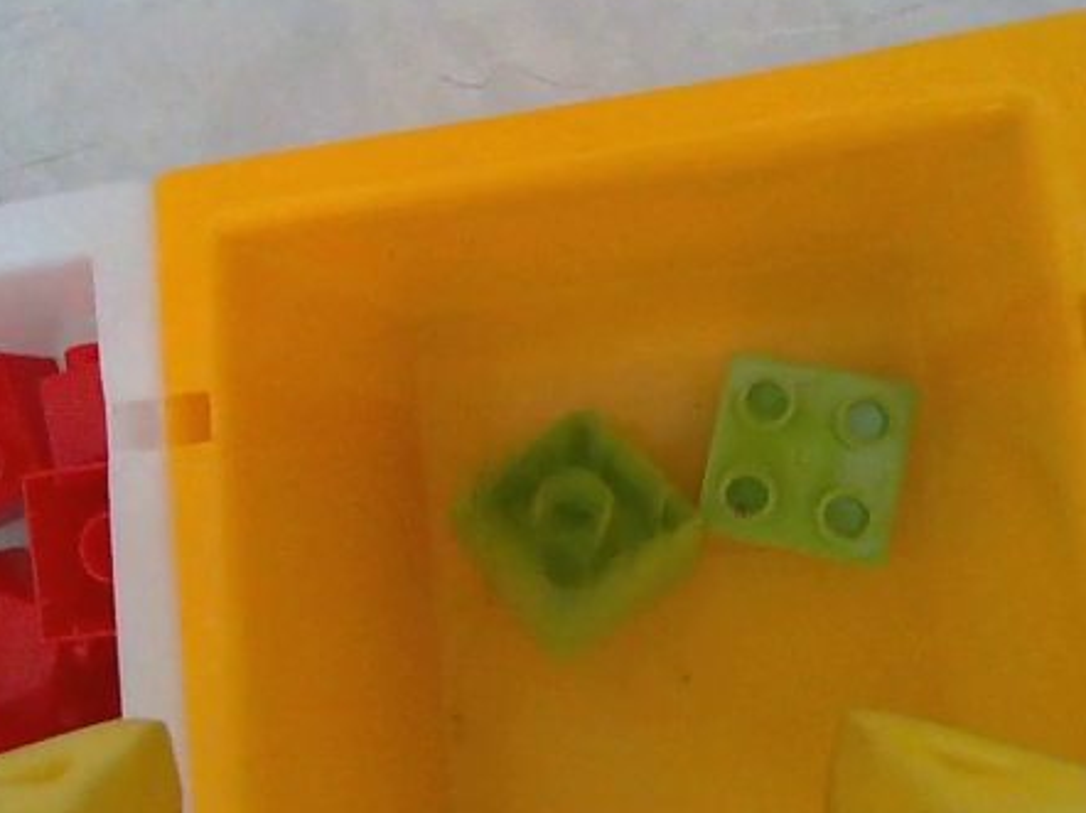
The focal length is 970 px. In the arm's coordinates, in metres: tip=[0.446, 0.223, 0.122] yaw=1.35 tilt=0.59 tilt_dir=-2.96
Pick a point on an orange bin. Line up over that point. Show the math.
Orange bin: pixel (288, 622)
Spot straight below the gripper: (624, 622)
Offset right in the picture ≈ -0.040 m
Offset up in the picture ≈ 0.008 m
Picture right, in the arm's axes = (cos(yaw), sin(yaw)) = (cos(1.35), sin(1.35)) = (0.219, 0.976)
Picture up, in the arm's axes = (-sin(yaw), cos(yaw)) = (-0.976, 0.219)
Move = offset right × picture right + offset up × picture up = -0.040 × (0.219, 0.976) + 0.008 × (-0.976, 0.219) = (-0.017, -0.037) m
Goal = tip + move = (0.446, 0.223) + (-0.017, -0.037) = (0.429, 0.186) m
Distance to move = √((-0.017)² + (-0.037)²) = 0.041 m
Already lined up (within 0.02 m)? 0.041 ≥ 0.02, so no
